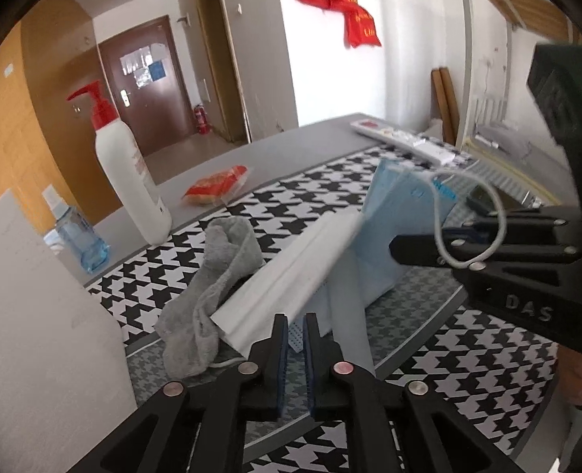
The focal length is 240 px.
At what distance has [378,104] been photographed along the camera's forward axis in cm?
141.4

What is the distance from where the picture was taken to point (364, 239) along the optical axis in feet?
0.50

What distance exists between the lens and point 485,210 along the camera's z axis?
0.20m

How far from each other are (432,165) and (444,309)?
23.5 cm

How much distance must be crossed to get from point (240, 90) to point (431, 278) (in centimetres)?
197.8

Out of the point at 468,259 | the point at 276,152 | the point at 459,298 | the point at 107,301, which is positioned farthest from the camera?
the point at 276,152

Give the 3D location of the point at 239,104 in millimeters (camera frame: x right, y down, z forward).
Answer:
(-555, -1426, 2307)

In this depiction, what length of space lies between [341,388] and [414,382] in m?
0.02

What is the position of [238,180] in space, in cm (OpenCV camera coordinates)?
(-6.3, -6.8, 28.4)

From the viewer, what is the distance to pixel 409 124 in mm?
1676

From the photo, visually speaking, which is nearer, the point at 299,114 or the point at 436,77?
the point at 299,114

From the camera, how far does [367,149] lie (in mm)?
346

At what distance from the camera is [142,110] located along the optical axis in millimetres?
2604

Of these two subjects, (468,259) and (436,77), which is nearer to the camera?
(468,259)

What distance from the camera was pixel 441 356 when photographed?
0.407 ft

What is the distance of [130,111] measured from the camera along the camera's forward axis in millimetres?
2509

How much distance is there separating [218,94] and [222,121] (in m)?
0.36

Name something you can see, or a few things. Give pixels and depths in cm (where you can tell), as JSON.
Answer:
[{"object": "grey sock", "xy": [213, 283]}, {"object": "blue face mask", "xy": [395, 224], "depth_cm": 13.3}, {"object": "white board", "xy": [36, 319]}]
